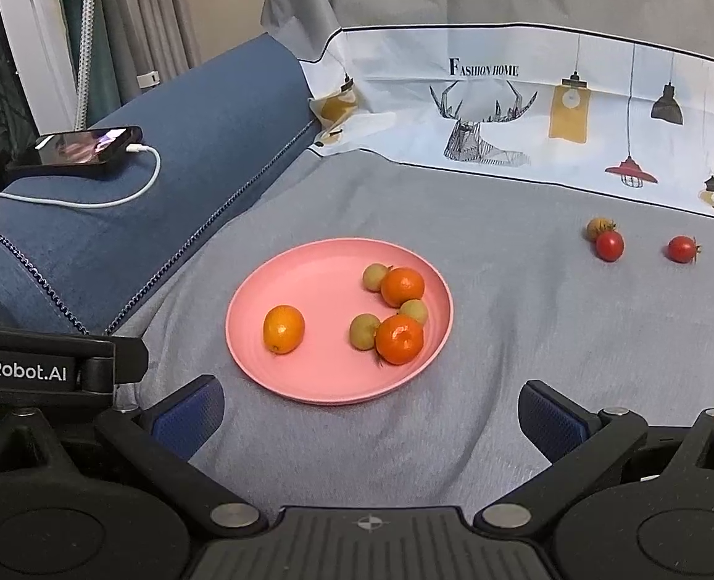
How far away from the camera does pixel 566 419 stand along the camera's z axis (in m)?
0.100

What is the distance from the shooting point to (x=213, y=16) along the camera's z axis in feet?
3.144

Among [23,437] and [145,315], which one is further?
[145,315]

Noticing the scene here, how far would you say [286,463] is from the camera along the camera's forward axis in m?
0.315

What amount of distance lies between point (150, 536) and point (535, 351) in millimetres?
357

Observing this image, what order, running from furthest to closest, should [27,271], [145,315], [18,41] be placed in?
[18,41], [145,315], [27,271]

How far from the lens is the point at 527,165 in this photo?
58.6 cm

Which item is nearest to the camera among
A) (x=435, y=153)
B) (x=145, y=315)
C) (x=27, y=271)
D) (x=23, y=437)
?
(x=23, y=437)

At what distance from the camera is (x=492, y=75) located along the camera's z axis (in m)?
0.627

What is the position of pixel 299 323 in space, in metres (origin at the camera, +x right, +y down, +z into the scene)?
(-0.048, 0.028, 0.383)

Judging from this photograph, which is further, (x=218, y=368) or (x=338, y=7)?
(x=338, y=7)

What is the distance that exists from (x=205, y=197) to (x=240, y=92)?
163 mm

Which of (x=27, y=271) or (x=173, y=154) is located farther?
(x=173, y=154)

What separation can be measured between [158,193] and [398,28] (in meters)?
0.469

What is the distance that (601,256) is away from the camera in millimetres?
436

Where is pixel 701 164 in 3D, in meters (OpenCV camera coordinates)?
(0.505, -0.180, 0.521)

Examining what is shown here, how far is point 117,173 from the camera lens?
1.272ft

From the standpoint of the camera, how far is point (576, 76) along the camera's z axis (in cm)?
58.3

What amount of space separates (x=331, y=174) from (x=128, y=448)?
21.80 inches

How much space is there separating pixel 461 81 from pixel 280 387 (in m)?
0.555

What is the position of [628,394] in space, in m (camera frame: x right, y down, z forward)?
(0.215, 0.085, 0.315)

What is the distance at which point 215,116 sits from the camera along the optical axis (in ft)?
1.649

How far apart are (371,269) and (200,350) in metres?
0.174
